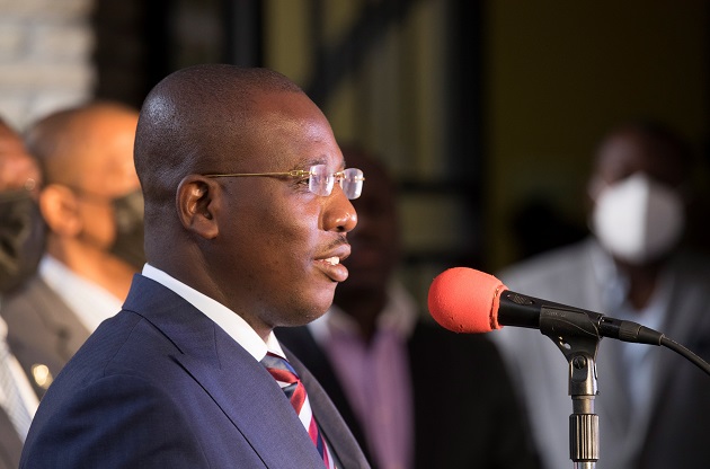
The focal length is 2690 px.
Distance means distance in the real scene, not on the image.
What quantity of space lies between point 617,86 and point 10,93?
21.2 feet

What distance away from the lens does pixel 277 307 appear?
3.89 metres

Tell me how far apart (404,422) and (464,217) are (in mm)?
6204

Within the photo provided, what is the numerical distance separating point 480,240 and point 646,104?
5.34 feet

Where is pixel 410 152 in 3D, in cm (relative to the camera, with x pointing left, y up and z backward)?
(-29, 42, -1373)

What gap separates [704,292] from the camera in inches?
359

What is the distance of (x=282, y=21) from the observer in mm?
12117

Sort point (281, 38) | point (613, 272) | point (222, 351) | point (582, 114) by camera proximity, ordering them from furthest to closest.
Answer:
1. point (582, 114)
2. point (281, 38)
3. point (613, 272)
4. point (222, 351)

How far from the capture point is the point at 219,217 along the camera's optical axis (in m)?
3.89

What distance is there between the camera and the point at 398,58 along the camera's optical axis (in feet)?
44.7

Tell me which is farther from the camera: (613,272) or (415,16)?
(415,16)

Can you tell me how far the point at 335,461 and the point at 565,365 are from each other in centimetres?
498

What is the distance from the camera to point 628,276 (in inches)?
376

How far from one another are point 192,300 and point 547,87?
1065 centimetres

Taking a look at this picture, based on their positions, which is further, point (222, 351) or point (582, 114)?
point (582, 114)

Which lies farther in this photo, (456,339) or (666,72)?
(666,72)

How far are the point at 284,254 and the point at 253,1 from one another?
22.8ft

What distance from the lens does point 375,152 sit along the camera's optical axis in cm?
1346

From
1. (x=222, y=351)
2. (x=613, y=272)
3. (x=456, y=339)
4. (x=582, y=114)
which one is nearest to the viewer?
(x=222, y=351)

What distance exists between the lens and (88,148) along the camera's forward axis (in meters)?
6.48

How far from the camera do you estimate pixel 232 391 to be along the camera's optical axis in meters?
3.76

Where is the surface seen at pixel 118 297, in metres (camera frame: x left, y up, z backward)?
(0.56, -0.15, -6.32)

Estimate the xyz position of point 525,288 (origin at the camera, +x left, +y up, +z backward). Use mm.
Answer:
(-608, -191, -9570)
